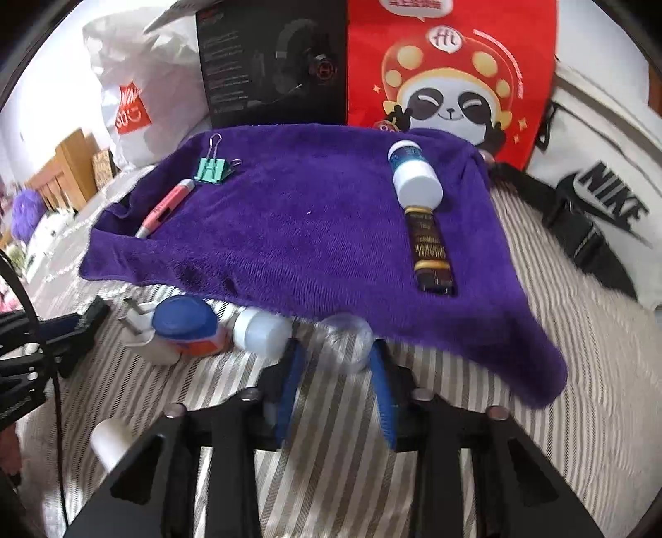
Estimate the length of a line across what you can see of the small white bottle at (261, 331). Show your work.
Real size ≈ 2.2 cm
Edges: (252, 353), (269, 312)
Size in pixels = sqrt((269 - 252)^2 + (353 - 312)^2) = 44 px
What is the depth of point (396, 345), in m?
0.129
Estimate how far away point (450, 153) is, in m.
0.212
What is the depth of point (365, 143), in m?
0.236
